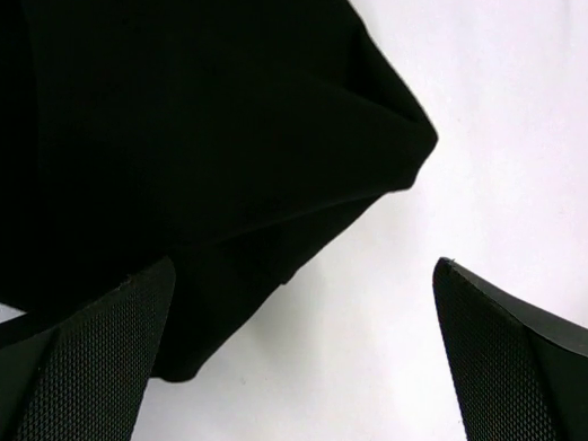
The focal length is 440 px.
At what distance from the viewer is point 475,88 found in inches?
10.53

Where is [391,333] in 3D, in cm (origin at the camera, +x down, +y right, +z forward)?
(7.6, 6.5, 29.6)

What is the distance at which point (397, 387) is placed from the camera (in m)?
0.317

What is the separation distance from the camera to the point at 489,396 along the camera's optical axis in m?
0.098

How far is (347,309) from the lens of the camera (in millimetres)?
269

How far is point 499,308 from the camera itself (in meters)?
0.096

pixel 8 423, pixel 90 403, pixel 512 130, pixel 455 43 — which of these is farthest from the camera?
pixel 512 130

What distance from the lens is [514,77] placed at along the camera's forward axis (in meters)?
0.282

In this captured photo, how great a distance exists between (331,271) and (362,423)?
0.130m

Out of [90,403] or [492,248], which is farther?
[492,248]

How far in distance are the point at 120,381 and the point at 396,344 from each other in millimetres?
225

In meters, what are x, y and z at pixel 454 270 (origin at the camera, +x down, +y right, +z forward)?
(0.014, 0.047, 0.127)

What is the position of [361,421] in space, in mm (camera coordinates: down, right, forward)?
(140, 47, 308)

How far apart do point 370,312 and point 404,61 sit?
152 millimetres

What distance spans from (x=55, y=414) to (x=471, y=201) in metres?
0.273

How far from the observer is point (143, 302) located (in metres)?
0.127

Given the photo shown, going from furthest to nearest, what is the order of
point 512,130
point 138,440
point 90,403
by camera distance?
point 512,130 > point 138,440 > point 90,403

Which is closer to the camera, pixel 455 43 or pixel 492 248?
pixel 455 43

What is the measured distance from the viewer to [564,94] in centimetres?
31.6

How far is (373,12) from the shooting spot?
0.216 m

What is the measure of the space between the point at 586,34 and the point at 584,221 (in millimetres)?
167

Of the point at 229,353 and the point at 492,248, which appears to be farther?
the point at 492,248

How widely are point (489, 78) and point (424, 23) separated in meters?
0.067
